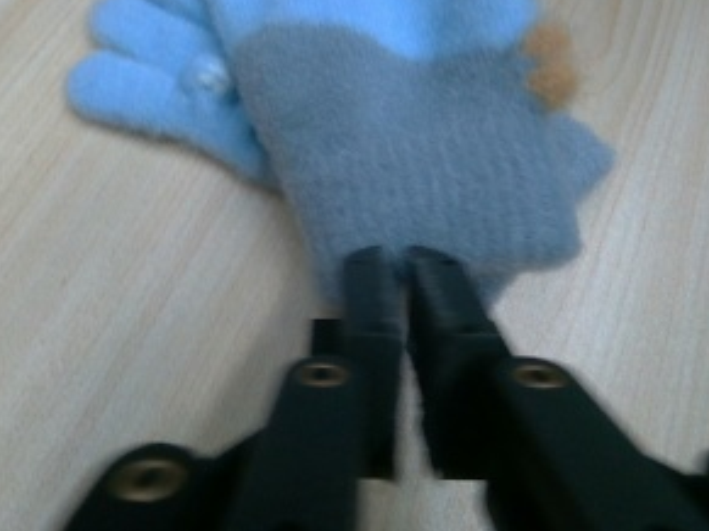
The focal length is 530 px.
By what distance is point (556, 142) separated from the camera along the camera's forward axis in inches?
4.61

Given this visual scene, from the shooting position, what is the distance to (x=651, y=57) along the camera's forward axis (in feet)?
0.53

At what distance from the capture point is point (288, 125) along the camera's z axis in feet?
0.36

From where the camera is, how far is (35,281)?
117 millimetres

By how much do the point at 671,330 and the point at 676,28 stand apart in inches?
4.03

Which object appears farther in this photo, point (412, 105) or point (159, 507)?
point (412, 105)

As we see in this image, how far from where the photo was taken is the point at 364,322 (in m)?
0.08

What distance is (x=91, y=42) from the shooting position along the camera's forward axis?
14.0 cm

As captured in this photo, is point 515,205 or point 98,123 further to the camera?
point 98,123

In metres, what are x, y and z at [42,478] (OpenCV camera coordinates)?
(-0.062, 0.042, 0.104)

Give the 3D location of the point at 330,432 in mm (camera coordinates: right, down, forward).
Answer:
(-3, 18, 58)

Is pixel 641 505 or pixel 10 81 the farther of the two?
pixel 10 81

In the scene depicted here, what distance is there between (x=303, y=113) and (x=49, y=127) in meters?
0.07

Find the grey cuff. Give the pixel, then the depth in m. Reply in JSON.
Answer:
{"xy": [420, 164], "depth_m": 0.106}

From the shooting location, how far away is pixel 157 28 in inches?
5.38

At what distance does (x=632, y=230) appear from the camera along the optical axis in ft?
0.46

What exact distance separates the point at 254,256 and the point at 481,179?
2.16 inches

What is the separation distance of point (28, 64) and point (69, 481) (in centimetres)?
10.4
